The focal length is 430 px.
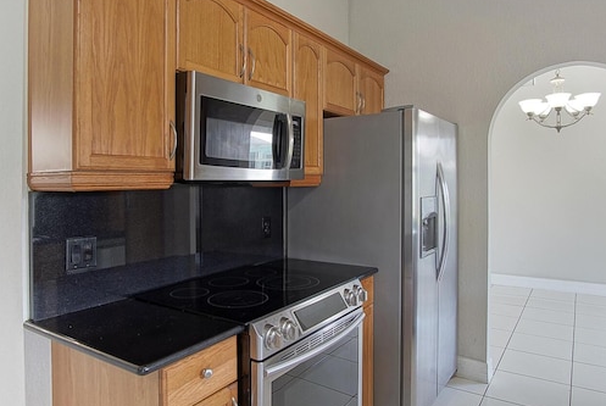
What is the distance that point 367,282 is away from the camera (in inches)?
95.2

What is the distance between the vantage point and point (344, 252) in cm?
257

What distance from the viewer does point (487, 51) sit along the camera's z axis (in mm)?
3005

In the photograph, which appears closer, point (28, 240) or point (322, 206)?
point (28, 240)

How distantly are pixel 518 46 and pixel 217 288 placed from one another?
254 centimetres

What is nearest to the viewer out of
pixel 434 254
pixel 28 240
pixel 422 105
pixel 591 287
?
pixel 28 240

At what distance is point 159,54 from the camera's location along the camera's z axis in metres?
1.53

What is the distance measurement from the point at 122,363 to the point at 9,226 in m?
0.77

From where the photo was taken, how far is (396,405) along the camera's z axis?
2418 millimetres

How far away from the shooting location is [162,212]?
6.48 ft

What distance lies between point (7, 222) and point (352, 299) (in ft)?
5.03

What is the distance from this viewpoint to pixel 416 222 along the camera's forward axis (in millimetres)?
2358

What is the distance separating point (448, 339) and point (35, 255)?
8.17 ft

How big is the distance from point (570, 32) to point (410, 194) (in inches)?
63.8

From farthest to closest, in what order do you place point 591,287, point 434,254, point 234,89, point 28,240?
point 591,287
point 434,254
point 234,89
point 28,240

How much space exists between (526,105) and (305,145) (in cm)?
304

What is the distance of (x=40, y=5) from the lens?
142 centimetres

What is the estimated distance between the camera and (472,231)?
309 centimetres

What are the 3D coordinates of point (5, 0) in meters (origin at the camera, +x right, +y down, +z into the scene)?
(-1.13, -0.77, 1.55)

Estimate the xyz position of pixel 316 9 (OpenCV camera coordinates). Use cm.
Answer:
(10, -148, 319)

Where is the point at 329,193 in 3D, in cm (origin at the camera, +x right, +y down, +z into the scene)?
(16, -6, 259)

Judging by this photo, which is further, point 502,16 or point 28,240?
point 502,16

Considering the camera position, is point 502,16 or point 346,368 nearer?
point 346,368
